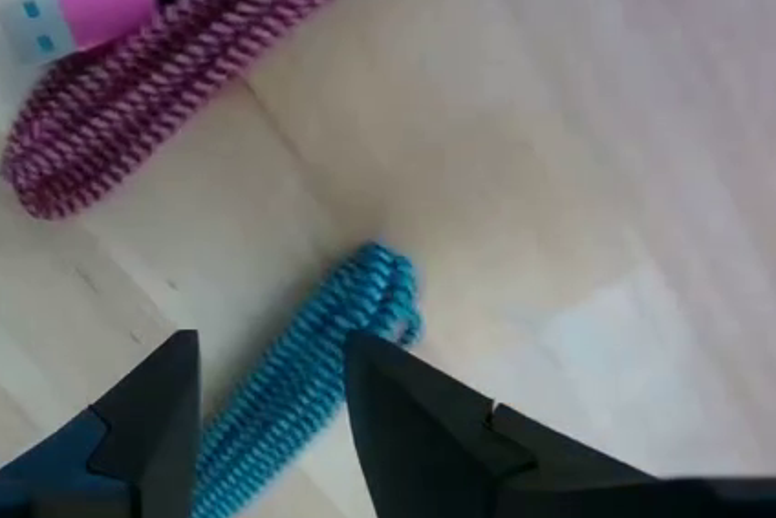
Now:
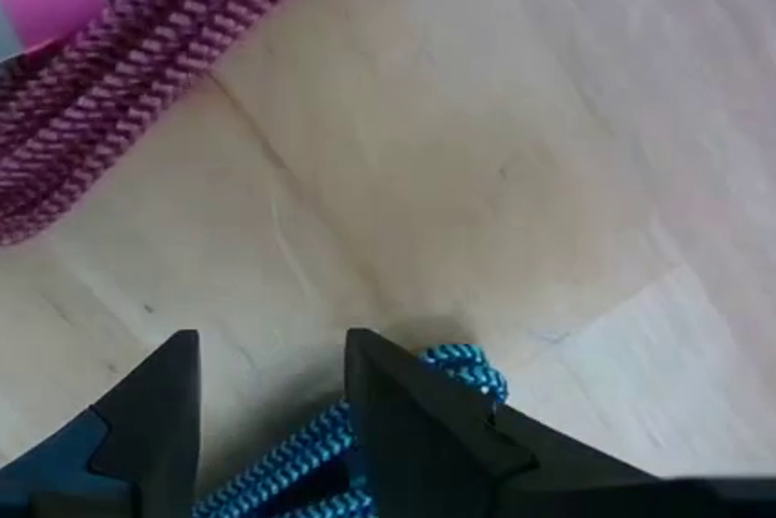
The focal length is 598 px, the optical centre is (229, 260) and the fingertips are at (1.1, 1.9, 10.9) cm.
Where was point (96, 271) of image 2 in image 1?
[127, 250]
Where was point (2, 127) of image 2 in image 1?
[55, 115]
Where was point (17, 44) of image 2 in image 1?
[73, 43]
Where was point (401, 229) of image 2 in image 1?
[400, 217]
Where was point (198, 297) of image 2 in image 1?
[217, 276]
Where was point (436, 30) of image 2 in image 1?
[440, 44]
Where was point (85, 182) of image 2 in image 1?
[129, 166]
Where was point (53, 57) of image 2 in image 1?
[105, 56]
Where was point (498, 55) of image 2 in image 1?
[492, 68]
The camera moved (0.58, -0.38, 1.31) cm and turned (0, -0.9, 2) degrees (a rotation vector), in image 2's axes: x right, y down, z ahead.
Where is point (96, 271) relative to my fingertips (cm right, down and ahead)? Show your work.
Match in image 1: (127, 250)
Lens distortion: small
Corrected for the turn = (127, 250) rotated by (0, 0.9, -2) degrees = (136, 253)
Parallax in x = 136 − 96 = 40 px
Pixels from centre = 136 − 229 = -93 px
Depth = (focal length × move right − pixels from centre × move ahead) ÷ parallax = (598 × 0.58 − (-93) × 1.31) ÷ 40 = (346.84 − (-121.83)) ÷ 40 = 468.67 ÷ 40 = 11.7 cm
Right of the camera = (x − centre x) × depth ÷ focal length = (96 − 229) × 11.7 ÷ 598 = -2.6 cm
Down from the camera = (y − centre y) × depth ÷ focal length = (271 − 260) × 11.7 ÷ 598 = 0.2 cm
Offset = (right, down, depth) − fingertips = (-2.6, 0.2, 11.7) − (1.1, 1.9, 10.9) = (-3.7, -1.7, 0.8) cm
Would closing now pinch that exact spot? maybe
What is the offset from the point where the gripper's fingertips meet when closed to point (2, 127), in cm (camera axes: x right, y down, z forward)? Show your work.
Match in image 1: (55, 115)
Lens distortion: small
Corrected for the turn = (55, 115) rotated by (0, 0.9, -2) degrees = (60, 122)
Parallax in x = 60 − 2 = 58 px
Pixels from centre = 60 − 229 = -169 px
Depth = (focal length × move right − pixels from centre × move ahead) ÷ parallax = (598 × 0.58 − (-169) × 1.31) ÷ 58 = (346.84 − (-221.39)) ÷ 58 = 568.23 ÷ 58 = 9.8 cm
Right of the camera = (x − centre x) × depth ÷ focal length = (2 − 229) × 9.8 ÷ 598 = -3.7 cm
Down from the camera = (y − centre y) × depth ÷ focal length = (127 − 260) × 9.8 ÷ 598 = -2.2 cm
Offset = (right, down, depth) − fingertips = (-3.7, -2.2, 9.8) − (1.1, 1.9, 10.9) = (-4.8, -4.1, -1.1) cm
Would closing now pinch that exact spot? no
